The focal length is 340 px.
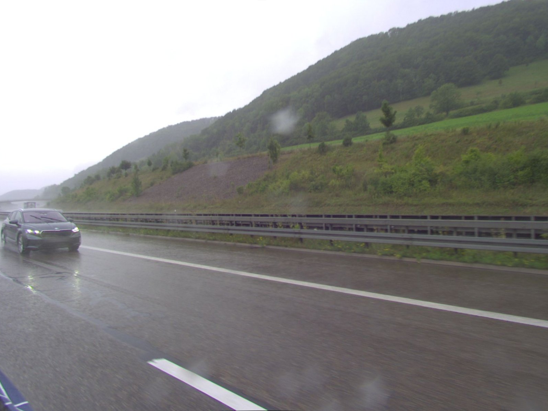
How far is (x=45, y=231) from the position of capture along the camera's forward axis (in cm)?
1390

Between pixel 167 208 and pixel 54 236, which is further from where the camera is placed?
pixel 167 208

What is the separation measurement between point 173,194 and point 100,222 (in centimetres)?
5055

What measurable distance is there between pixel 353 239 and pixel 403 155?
36.5 m

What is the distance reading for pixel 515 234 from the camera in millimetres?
8909

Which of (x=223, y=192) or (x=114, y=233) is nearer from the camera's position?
(x=114, y=233)

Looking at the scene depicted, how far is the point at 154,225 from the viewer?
63.3ft

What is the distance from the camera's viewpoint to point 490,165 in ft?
100.0

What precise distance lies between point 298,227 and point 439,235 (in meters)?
4.99

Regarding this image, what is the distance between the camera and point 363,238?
1090 centimetres

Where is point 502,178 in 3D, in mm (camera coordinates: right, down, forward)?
(19708, -2228, 30100)

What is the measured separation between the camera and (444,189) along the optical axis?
3226 cm

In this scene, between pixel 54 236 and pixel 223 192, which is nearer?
pixel 54 236

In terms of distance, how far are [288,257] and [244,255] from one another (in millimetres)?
2476

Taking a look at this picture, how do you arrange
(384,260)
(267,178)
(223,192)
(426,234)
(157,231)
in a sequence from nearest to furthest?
(384,260)
(426,234)
(157,231)
(267,178)
(223,192)

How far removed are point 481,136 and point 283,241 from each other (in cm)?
3805

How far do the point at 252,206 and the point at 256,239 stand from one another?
108 feet

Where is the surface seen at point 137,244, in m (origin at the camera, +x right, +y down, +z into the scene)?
(-8.30, 2.28, 20.45)

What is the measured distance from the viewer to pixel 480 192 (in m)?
30.5

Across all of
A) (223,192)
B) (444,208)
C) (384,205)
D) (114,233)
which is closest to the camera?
(114,233)

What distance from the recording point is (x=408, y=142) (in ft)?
158

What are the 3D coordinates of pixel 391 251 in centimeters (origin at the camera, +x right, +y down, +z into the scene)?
(351, 134, 1034)

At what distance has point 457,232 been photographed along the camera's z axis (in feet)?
31.3
